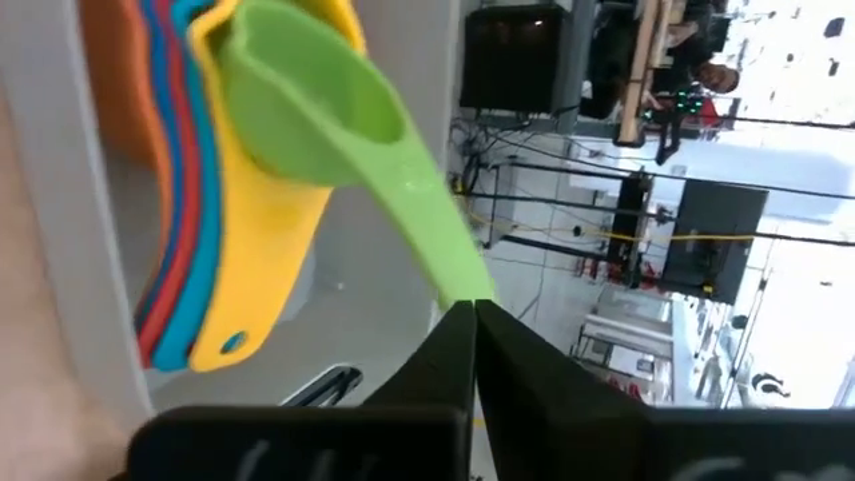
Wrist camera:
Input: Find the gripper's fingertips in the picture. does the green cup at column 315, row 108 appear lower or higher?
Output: Higher
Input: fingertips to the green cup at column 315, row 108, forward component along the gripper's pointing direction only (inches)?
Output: 0.9 in
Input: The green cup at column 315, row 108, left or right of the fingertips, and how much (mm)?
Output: Left 40 mm
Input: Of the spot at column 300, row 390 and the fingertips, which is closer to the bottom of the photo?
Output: The spot at column 300, row 390
